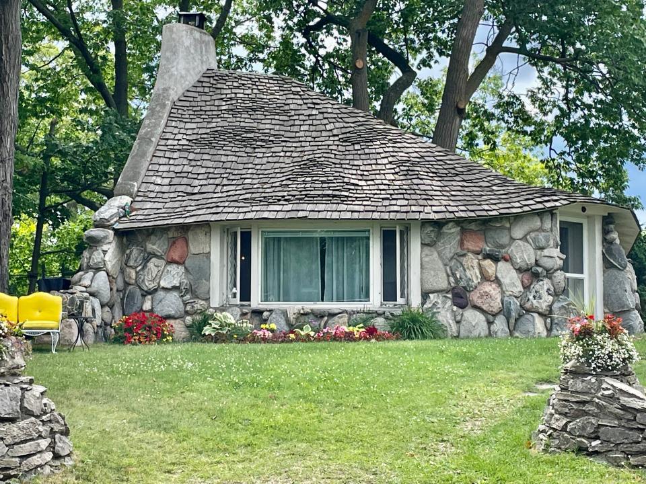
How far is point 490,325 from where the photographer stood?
14.6 metres

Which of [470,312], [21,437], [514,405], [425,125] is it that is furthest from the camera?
[425,125]

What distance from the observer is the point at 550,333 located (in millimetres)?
14781

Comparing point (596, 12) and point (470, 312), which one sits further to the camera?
point (596, 12)

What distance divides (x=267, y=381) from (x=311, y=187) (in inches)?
232

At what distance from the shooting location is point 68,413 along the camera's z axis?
28.5 ft

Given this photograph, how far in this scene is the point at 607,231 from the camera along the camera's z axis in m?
16.3

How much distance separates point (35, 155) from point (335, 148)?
355 inches

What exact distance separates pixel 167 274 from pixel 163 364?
4423 millimetres

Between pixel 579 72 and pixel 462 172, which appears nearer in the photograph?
pixel 462 172

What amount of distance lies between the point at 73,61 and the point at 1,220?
38.7ft

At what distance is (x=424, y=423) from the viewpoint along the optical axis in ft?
27.3

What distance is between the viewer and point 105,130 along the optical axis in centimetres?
2058

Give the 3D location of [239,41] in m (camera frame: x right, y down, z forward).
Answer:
(-2.63, -6.36, 25.94)

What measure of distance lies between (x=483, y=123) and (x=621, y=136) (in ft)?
16.2

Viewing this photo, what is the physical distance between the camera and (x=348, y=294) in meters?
15.1

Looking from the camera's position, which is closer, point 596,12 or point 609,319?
point 609,319

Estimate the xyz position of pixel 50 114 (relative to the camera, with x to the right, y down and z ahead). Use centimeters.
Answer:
(-793, -371, 2384)

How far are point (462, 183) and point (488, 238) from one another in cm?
132

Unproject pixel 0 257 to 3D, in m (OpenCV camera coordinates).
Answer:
(-5.42, 0.25, 13.76)

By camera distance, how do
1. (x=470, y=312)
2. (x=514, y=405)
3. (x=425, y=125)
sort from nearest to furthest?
(x=514, y=405), (x=470, y=312), (x=425, y=125)

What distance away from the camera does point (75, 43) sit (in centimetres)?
2309

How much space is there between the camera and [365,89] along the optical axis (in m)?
21.7
